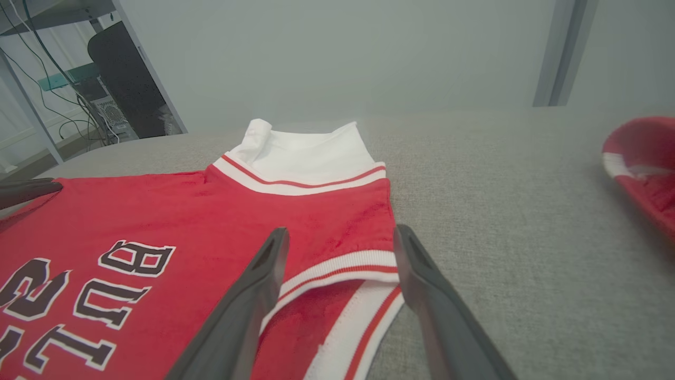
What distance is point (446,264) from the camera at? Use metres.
0.133 m

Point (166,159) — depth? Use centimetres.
35.3 cm

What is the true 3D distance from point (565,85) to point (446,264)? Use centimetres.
58.2 cm

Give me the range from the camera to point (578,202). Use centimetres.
14.8 cm

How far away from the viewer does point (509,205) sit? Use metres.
0.157 m

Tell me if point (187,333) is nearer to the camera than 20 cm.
yes

